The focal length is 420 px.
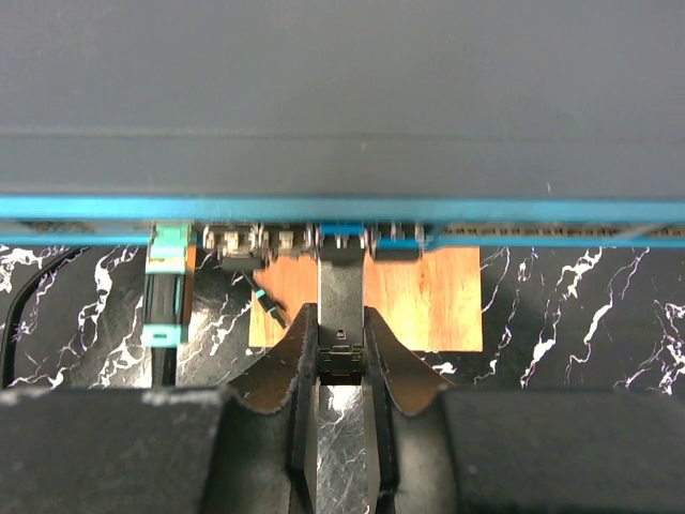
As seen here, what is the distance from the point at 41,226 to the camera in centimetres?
12.3

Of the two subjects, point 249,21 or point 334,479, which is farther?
point 334,479

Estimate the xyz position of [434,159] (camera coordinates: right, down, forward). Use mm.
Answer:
(22, -25, 103)

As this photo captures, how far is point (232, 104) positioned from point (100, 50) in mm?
38

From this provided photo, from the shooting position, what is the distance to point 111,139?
102 mm

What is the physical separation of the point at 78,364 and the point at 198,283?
0.433ft

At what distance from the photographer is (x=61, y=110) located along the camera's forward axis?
103 mm

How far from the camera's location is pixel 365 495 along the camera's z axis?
1.262 ft

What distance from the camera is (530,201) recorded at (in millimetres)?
102

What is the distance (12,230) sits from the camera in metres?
0.126

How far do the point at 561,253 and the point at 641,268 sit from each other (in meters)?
0.089

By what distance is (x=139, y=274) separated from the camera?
0.406m

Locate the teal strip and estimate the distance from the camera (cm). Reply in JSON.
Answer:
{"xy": [343, 209], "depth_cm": 10.1}

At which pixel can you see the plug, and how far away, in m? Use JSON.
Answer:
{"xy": [340, 281], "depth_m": 0.126}

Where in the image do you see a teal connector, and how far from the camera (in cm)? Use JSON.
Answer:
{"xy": [166, 295], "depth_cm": 11.8}

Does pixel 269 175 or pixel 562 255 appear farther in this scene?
pixel 562 255

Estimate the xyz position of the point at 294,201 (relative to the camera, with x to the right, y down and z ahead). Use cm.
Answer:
(-1.3, -1.4, 10.1)

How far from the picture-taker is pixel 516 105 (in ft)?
0.350

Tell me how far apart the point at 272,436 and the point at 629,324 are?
1.604ft

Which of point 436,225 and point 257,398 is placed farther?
point 436,225
